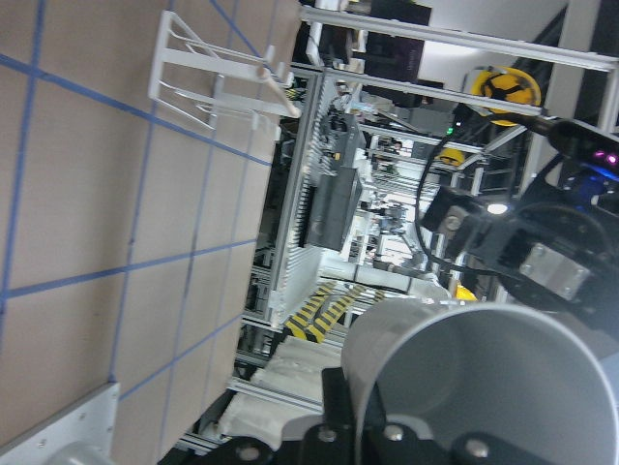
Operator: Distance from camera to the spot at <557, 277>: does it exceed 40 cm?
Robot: no
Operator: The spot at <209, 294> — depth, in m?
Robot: about 1.133 m
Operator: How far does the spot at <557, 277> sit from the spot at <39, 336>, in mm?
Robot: about 578 mm
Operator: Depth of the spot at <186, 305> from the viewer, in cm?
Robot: about 100.2 cm
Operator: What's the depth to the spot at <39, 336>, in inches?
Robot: about 22.0 in
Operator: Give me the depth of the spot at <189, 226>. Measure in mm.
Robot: about 919 mm
